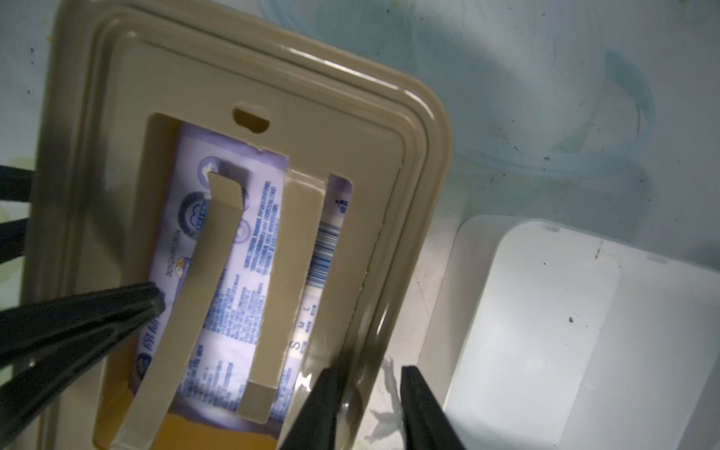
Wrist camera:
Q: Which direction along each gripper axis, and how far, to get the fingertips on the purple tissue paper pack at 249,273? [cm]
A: 5.1 cm to the left, 2.3 cm up, 2.9 cm forward
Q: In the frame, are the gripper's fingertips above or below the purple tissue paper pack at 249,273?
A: below
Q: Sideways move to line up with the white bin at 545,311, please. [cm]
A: 13.4 cm to the right
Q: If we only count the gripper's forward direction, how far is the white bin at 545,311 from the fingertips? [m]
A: ~0.082 m
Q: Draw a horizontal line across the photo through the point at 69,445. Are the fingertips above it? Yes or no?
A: yes
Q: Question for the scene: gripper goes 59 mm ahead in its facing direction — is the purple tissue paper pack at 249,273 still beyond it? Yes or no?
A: no
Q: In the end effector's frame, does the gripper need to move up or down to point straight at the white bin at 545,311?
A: down
